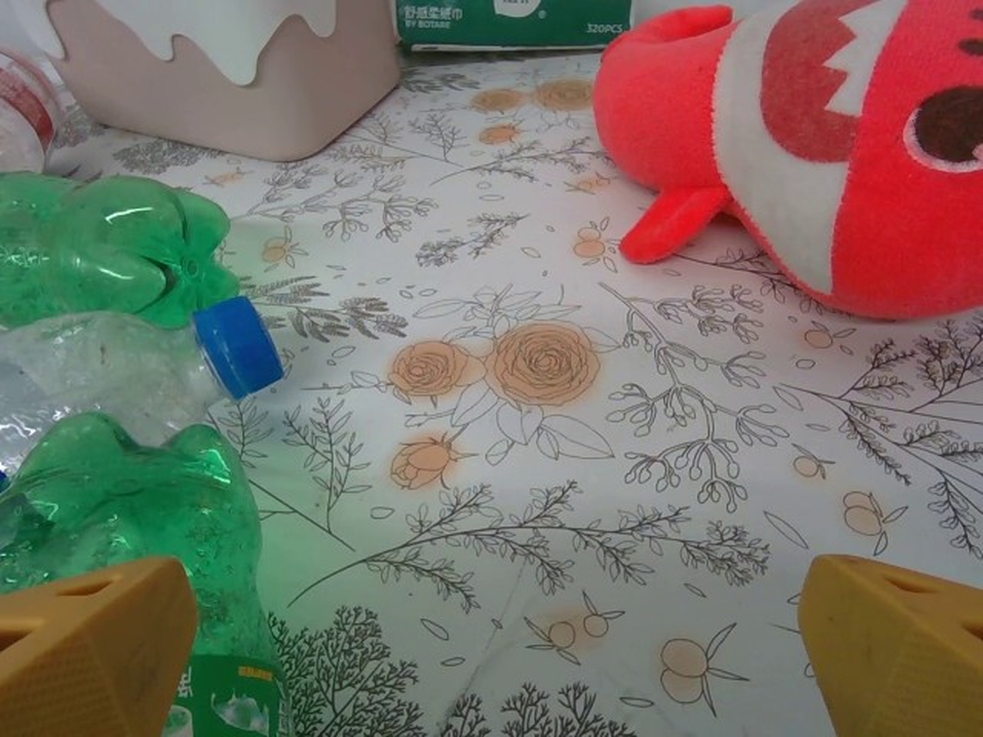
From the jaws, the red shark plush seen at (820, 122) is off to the right as seen in the photo.
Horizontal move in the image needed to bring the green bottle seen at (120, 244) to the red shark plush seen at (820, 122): right.
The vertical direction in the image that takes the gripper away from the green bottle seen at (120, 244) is down.
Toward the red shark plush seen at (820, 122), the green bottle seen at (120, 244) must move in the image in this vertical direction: up.
